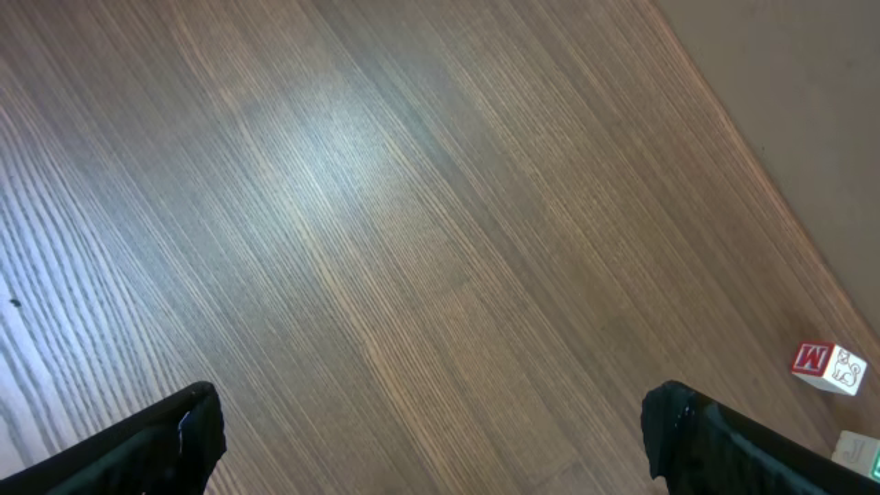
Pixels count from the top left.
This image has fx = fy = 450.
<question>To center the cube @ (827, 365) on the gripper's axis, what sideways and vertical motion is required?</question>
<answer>Right by 30.6 cm, down by 16.4 cm</answer>
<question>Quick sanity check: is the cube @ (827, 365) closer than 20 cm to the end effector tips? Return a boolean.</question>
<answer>False</answer>
